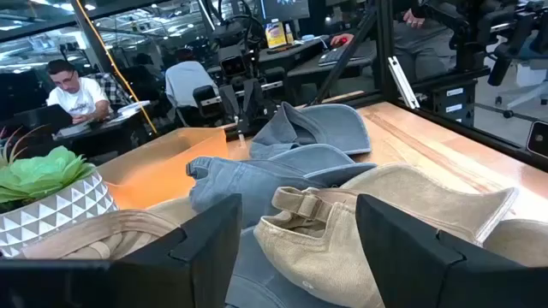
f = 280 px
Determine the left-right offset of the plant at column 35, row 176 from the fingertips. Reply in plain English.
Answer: Compared with the fingertips, the plant at column 35, row 176 sits off to the side by 29.7 cm to the left.
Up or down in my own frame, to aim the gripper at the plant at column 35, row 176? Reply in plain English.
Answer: In gripper coordinates, pointing straight at the plant at column 35, row 176 requires the gripper to move down.
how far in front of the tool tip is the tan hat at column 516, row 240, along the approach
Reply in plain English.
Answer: Ignoring sideways offset, the tan hat at column 516, row 240 is ahead of the fingertips along the gripper's pointing direction by 13.4 cm.
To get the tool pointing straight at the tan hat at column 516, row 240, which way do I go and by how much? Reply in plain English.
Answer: To line the gripper up with the tan hat at column 516, row 240, it should move 22.9 cm to the right and 11.7 cm down.
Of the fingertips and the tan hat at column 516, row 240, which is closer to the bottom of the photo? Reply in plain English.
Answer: The tan hat at column 516, row 240 is nearer the bottom of the photo than the fingertips.
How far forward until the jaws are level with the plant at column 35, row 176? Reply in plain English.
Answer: Along the tool axis, the plant at column 35, row 176 sits beyond the tool tip by 20.1 cm.
